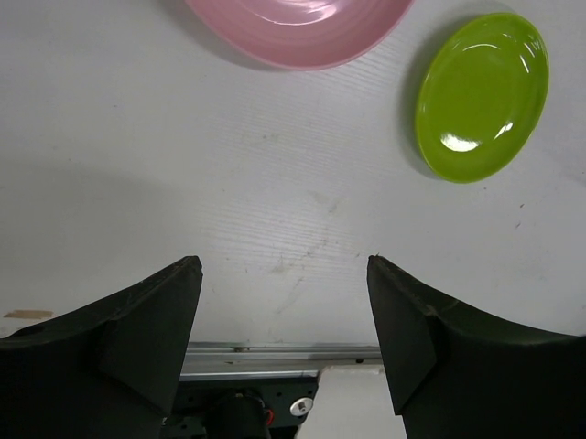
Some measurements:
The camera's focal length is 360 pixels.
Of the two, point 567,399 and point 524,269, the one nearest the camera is point 567,399.
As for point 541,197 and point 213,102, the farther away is point 541,197.
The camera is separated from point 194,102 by 26.5 centimetres.
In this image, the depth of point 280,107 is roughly 28.7 centimetres.
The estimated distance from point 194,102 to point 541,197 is 41.5 centimetres.
